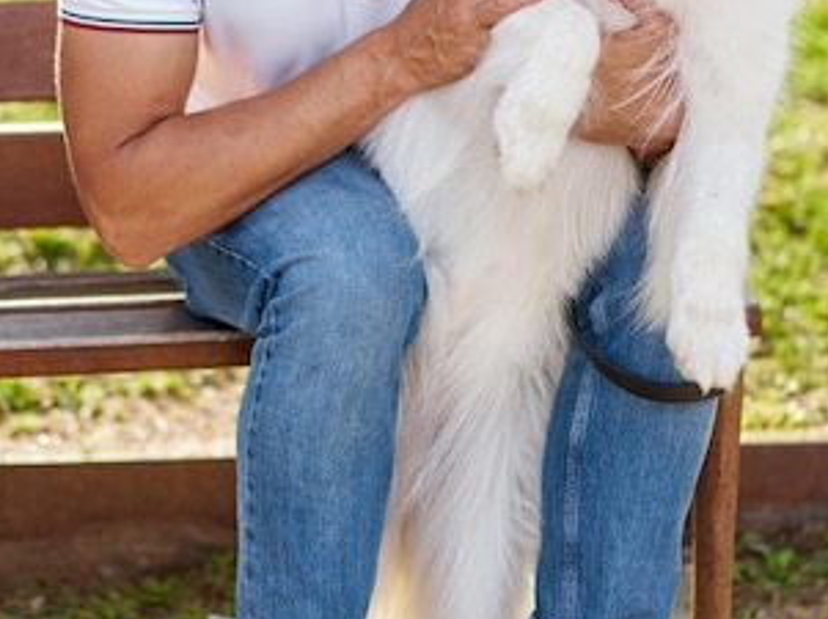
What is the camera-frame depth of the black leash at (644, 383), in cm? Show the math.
Edge pixels: (569, 310), (716, 398)
True size across the line of sight ≈ 21.6 cm
Size in the image = √((716 − 569)² + (398 − 310)²) = 171 px
Focal length ≈ 2280 px
Depth = focal length × true size ÷ size in the image = 2280 × 21.6 ÷ 171 = 288.0 cm
